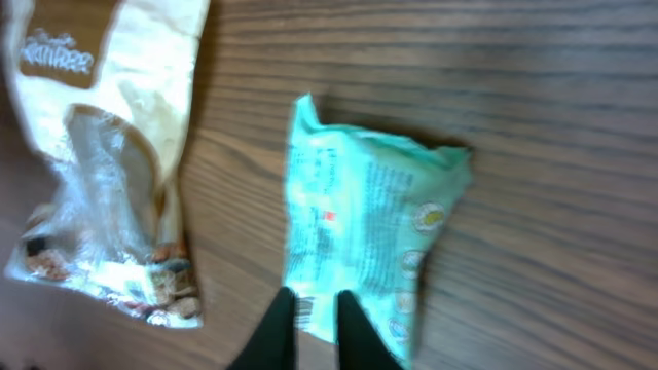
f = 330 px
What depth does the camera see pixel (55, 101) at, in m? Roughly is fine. roughly 0.18 m
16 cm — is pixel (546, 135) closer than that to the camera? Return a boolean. true
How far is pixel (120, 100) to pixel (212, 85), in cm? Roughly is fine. roughly 5 cm
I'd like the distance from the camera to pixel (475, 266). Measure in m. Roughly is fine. roughly 0.15 m
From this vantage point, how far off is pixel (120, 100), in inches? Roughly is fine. roughly 7 in
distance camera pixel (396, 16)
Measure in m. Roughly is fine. roughly 0.14 m
